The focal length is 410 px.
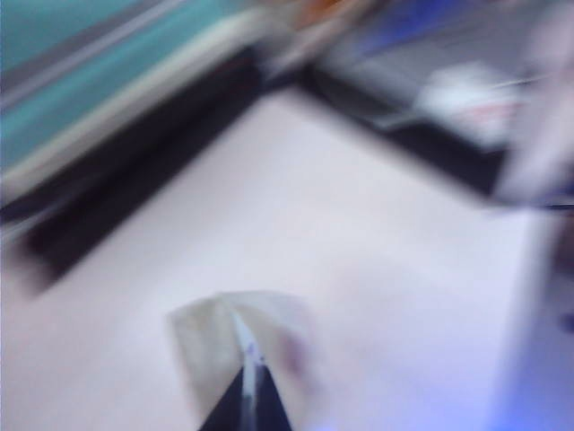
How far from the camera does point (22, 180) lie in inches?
10.21

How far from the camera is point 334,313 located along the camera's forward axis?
0.317 m

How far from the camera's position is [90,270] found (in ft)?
0.980

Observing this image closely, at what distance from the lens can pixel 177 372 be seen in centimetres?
27.3

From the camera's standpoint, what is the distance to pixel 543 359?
1.275 metres

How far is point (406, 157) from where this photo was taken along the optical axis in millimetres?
426

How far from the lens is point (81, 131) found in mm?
282

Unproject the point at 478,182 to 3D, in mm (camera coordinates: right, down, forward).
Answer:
(189, -35, 420)

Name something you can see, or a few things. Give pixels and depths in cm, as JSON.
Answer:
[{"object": "pack", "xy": [235, 337], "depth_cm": 29.2}]

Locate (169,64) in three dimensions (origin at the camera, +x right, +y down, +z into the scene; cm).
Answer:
(-10.1, -12.3, 33.0)

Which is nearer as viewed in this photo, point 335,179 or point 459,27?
point 335,179

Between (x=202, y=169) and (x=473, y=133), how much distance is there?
283 millimetres

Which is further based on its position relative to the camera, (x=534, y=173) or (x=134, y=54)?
(x=534, y=173)

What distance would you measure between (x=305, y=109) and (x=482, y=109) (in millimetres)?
198

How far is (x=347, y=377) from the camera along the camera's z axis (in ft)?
0.957

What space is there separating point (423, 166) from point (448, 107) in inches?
3.21

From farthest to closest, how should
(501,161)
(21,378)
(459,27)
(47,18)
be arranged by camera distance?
(459,27) > (501,161) > (47,18) > (21,378)

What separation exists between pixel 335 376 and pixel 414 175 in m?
0.221
